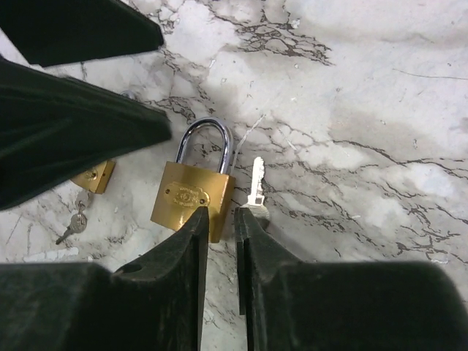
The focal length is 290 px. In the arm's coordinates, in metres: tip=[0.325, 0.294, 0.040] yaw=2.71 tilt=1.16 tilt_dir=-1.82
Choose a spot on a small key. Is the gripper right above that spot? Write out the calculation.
Small key: at (256, 200)
Where the gripper would land: (239, 216)
Error right in the picture ~ 0.011 m
Error up in the picture ~ 0.009 m
Picture right, in the arm's axes = (cos(yaw), sin(yaw)) = (cos(2.71), sin(2.71)) = (-0.908, 0.418)
Picture up, in the arm's axes = (-sin(yaw), cos(yaw)) = (-0.418, -0.908)
Move = error right * picture right + error up * picture up = 0.011 * (-0.908, 0.418) + 0.009 * (-0.418, -0.908) = (-0.014, -0.004) m
Target = tip + move = (0.325, 0.294) + (-0.014, -0.004) = (0.311, 0.290) m
Length of the move = sqrt((-0.014)**2 + (-0.004)**2) = 0.015 m
Lined up (within 0.02 m)? 0.015 < 0.02, so yes
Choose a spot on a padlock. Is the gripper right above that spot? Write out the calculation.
Padlock: at (189, 188)
Where the gripper would land: (239, 216)
Error right in the picture ~ -0.024 m
Error up in the picture ~ 0.016 m
Picture right, in the arm's axes = (cos(yaw), sin(yaw)) = (cos(2.71), sin(2.71)) = (-0.908, 0.418)
Picture up, in the arm's axes = (-sin(yaw), cos(yaw)) = (-0.418, -0.908)
Move = error right * picture right + error up * picture up = -0.024 * (-0.908, 0.418) + 0.016 * (-0.418, -0.908) = (0.015, -0.025) m
Target = tip + move = (0.325, 0.294) + (0.015, -0.025) = (0.340, 0.269) m
Length of the move = sqrt(0.015**2 + (-0.025)**2) = 0.029 m
Lined up (within 0.02 m)? 0.029 >= 0.02, so no
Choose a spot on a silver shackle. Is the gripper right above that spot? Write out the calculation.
Silver shackle: at (200, 123)
Where the gripper would land: (239, 216)
Error right in the picture ~ -0.024 m
Error up in the picture ~ 0.062 m
Picture right, in the arm's axes = (cos(yaw), sin(yaw)) = (cos(2.71), sin(2.71)) = (-0.908, 0.418)
Picture up, in the arm's axes = (-sin(yaw), cos(yaw)) = (-0.418, -0.908)
Move = error right * picture right + error up * picture up = -0.024 * (-0.908, 0.418) + 0.062 * (-0.418, -0.908) = (-0.004, -0.066) m
Target = tip + move = (0.325, 0.294) + (-0.004, -0.066) = (0.321, 0.228) m
Length of the move = sqrt((-0.004)**2 + (-0.066)**2) = 0.066 m
Lined up (within 0.02 m)? 0.066 >= 0.02, so no
